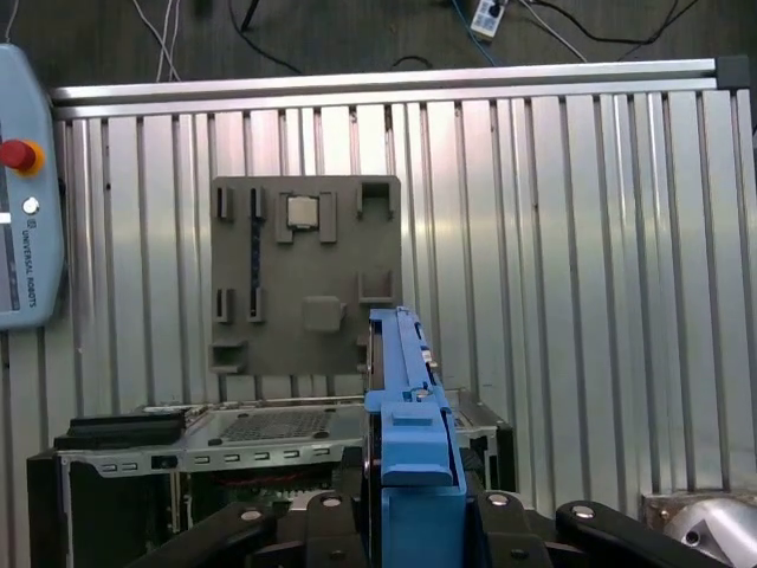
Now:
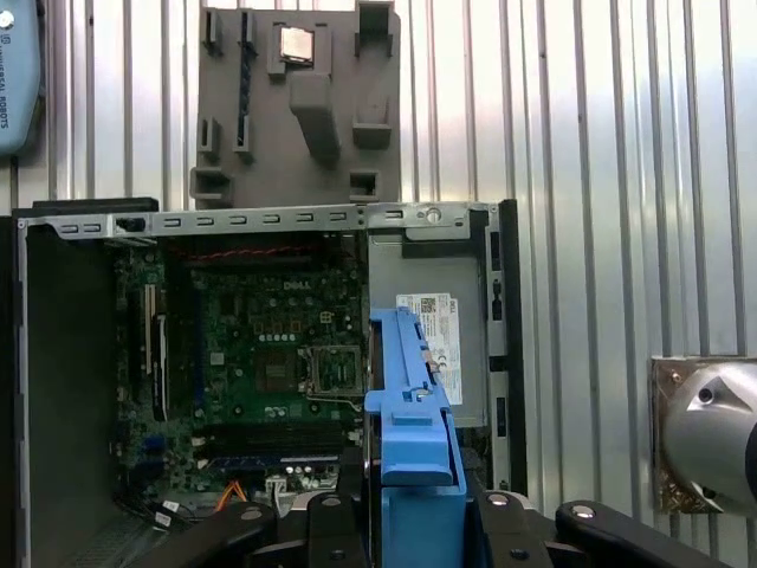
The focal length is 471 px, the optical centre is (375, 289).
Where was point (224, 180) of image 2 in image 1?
[238, 347]
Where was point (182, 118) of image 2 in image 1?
[197, 275]
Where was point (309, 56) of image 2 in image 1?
[314, 222]
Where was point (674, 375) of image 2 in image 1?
[663, 512]
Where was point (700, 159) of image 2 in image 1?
[684, 304]
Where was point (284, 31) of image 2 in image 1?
[290, 201]
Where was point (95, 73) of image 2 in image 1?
[113, 240]
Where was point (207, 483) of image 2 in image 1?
out of view
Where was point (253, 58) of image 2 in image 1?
[262, 225]
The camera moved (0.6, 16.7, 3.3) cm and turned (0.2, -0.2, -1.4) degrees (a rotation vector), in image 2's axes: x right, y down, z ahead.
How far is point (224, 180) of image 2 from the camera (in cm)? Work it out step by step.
Same point in image 1: (238, 347)
Lens distortion: small
Corrected for the turn = (238, 347) rotated by (-0.2, 0.2, 1.4) degrees = (238, 345)
Parallax in y = 345 − 180 = 165 px
Pixels from centre = 345 − 289 = 56 px
Depth = (focal length × move down − pixels from centre × move ahead) / parallax = (471 × 16.7 − 56 × 3.3) / 165 = (7865.7 − 184.8) / 165 = 7680.9 / 165 = 46.6 cm
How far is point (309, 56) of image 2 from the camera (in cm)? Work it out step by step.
Same point in image 1: (314, 222)
Lens distortion: small
Corrected for the turn = (314, 222) rotated by (-0.2, 0.2, 1.4) degrees = (317, 222)
Parallax in y = 222 − 56 = 166 px
Pixels from centre = 222 − 289 = -67 px
Depth = (focal length × move down − pixels from centre × move ahead) / parallax = (471 × 16.7 − (-67) × 3.3) / 166 = (7865.7 − (-221.1)) / 166 = 8086.8 / 166 = 48.7 cm
